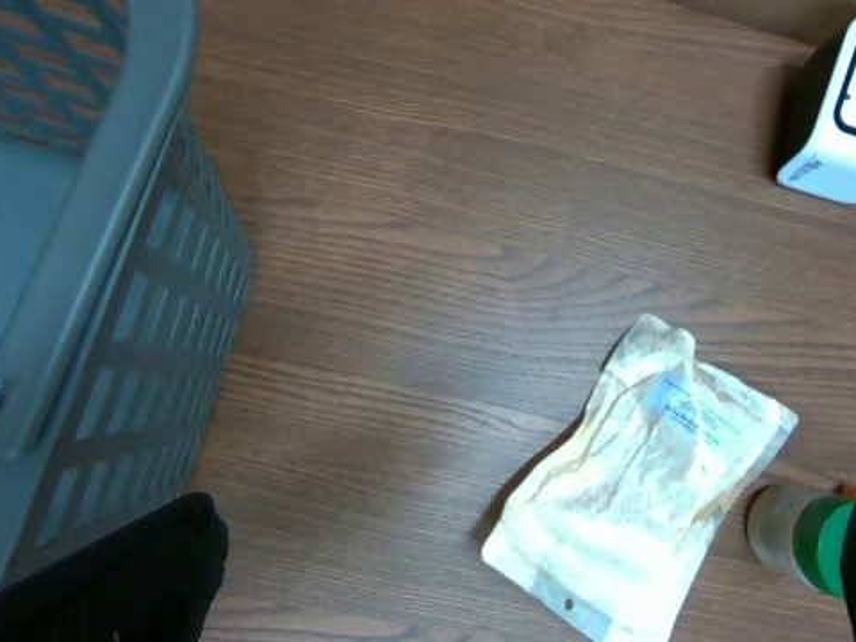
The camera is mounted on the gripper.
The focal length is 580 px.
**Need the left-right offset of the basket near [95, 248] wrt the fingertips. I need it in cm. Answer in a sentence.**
To be in line with the basket near [95, 248], the fingertips should slide 11.2cm to the left.

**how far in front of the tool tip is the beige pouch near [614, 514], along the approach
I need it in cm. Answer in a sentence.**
Counting only the direction the gripper points, the beige pouch near [614, 514] is ahead of the jaw tips by 24.0cm.

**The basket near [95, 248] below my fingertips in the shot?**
No.

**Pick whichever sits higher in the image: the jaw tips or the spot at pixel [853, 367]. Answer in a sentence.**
The spot at pixel [853, 367] is higher in the image.

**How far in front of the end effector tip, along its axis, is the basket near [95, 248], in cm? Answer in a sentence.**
Moving straight along its axis, the tool tip reaches the level of the basket near [95, 248] after 7.9cm.

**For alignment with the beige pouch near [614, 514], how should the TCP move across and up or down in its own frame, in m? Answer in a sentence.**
The alignment correction needed for the beige pouch near [614, 514] in the gripper's own frame is 0.077m to the right and 0.232m down.

